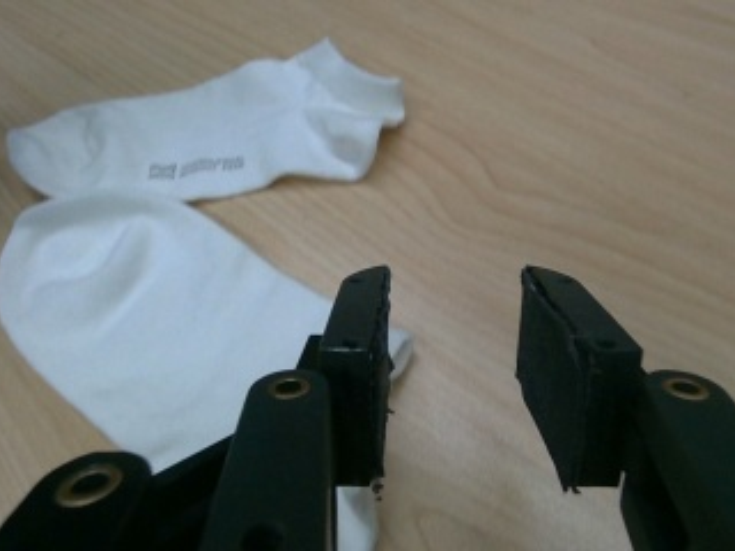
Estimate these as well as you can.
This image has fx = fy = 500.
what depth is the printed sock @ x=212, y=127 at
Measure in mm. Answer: Around 247 mm
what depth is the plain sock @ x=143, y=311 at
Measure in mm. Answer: Around 199 mm
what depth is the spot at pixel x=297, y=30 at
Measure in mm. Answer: Around 287 mm
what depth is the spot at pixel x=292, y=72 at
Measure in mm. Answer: Around 255 mm
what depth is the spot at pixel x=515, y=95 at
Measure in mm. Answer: Around 231 mm
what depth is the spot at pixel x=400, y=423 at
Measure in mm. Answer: Around 158 mm
